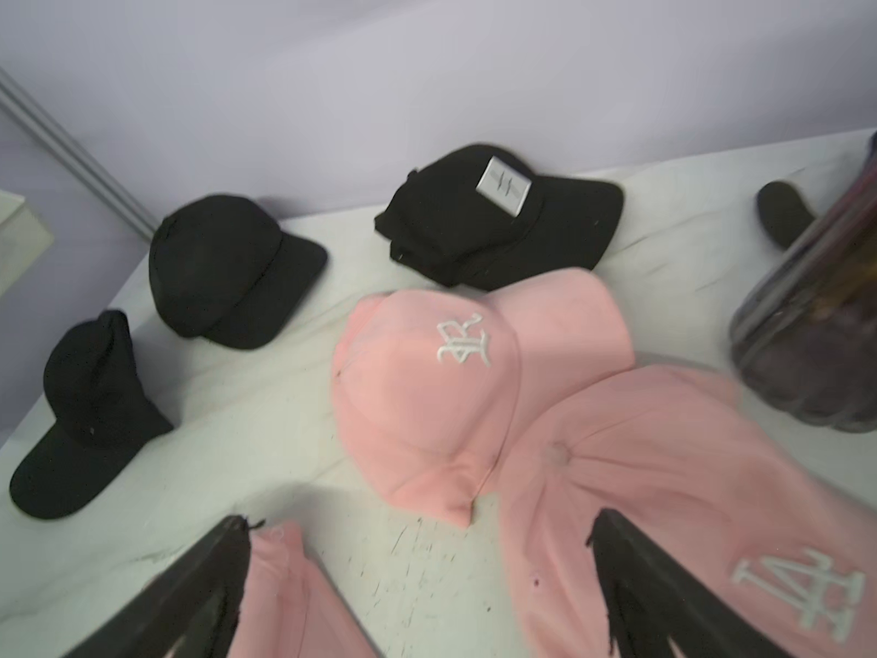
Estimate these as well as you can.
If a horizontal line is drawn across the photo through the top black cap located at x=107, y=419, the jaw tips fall below it.
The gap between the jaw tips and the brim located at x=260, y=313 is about 0.421 meters.
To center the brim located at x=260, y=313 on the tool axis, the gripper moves 0.199 meters to the left and 0.109 meters down.
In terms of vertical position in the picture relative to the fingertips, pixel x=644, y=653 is further down.
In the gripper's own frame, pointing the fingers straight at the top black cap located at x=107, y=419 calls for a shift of 0.331 meters to the left and 0.172 meters down.
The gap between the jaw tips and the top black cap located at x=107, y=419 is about 0.445 meters.
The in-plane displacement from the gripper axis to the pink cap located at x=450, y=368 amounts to 0.024 meters to the right and 0.068 meters down.
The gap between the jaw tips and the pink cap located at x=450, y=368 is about 0.192 meters.
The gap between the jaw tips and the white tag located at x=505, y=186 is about 0.357 meters.
